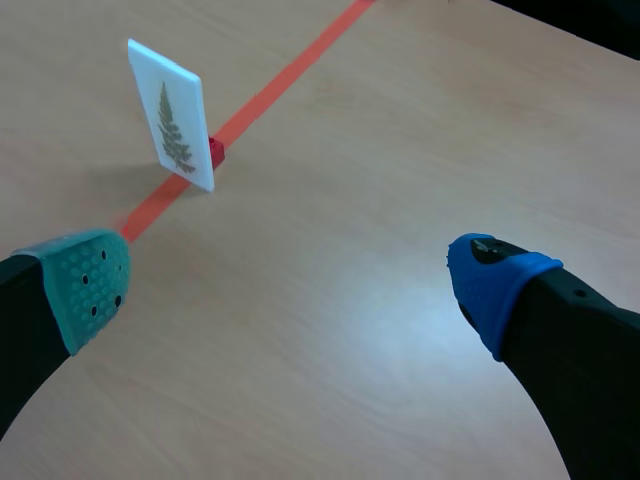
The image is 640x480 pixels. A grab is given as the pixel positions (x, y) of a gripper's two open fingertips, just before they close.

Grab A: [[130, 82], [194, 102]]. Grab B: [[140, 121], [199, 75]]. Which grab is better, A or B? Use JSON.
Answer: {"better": "B", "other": "finger_hits_object"}

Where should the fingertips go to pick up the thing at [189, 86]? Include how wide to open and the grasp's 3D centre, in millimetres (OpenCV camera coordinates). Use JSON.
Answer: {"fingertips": [[122, 74], [222, 118]], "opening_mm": 84, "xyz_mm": [-109, -100, 273]}

